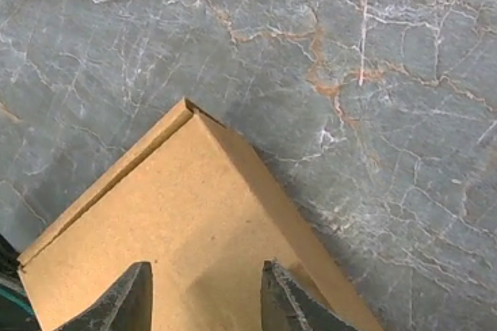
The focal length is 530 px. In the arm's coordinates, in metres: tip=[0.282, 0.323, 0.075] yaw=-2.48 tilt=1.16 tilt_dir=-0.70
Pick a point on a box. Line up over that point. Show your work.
Box: at (190, 204)
Spot straight below the gripper: (223, 281)
Offset right in the picture ≈ -0.012 m
Offset up in the picture ≈ 0.026 m
Picture right, in the arm's axes = (cos(yaw), sin(yaw)) = (cos(-2.48), sin(-2.48)) = (-0.789, -0.614)
Picture up, in the arm's axes = (-sin(yaw), cos(yaw)) = (0.614, -0.789)
Move = offset right × picture right + offset up × picture up = -0.012 × (-0.789, -0.614) + 0.026 × (0.614, -0.789) = (0.025, -0.013) m
New position = tip + move = (0.282, 0.323) + (0.025, -0.013) = (0.307, 0.310) m
Distance to move = √(0.025² + (-0.013)²) = 0.028 m
Lined up already (within 0.02 m)? 0.028 ≥ 0.02, so no
